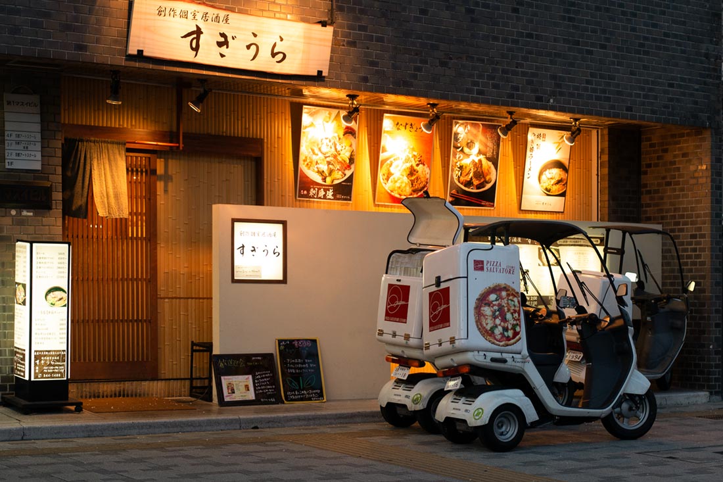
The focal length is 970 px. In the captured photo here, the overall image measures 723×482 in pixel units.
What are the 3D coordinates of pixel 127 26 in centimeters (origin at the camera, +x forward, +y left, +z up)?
(1115, 267, 245)

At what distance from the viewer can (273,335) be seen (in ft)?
41.7

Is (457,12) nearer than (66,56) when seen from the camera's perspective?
No

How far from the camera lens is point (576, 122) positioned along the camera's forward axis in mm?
14859

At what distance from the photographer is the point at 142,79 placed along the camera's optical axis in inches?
505

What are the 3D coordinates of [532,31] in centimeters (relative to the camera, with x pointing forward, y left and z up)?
(1384, -242, 297)

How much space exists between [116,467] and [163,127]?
5.83 m

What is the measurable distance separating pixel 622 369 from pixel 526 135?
18.9 feet

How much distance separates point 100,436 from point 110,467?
1.94 metres

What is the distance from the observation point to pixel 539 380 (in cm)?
1001

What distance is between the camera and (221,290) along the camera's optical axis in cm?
1233

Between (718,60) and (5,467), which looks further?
(718,60)

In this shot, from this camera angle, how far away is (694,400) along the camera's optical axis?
1426cm

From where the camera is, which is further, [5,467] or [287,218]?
[287,218]

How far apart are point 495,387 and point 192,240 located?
5.35 m

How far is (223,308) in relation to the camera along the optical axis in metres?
12.4

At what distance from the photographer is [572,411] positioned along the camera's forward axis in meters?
10.1

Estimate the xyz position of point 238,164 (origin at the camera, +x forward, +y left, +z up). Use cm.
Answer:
(1372, 174, 107)

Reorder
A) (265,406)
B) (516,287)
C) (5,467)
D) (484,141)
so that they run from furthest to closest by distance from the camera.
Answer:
(484,141)
(265,406)
(516,287)
(5,467)

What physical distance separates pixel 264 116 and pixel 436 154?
272 cm

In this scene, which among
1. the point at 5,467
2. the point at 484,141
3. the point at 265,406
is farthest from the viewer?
the point at 484,141

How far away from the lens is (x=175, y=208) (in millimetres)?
13297

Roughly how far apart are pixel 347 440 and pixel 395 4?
5.87 m
